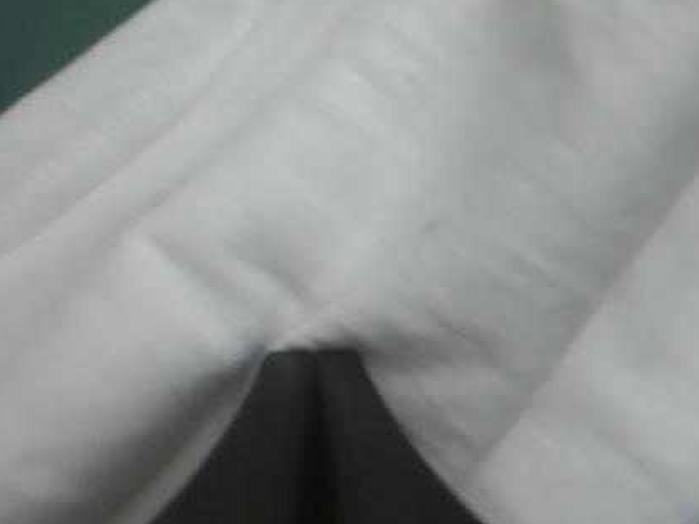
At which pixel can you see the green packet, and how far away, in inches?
Not in frame.

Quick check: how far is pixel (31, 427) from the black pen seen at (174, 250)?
No black pen in this image.

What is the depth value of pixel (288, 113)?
4.6 inches.

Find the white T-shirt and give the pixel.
(452, 133)

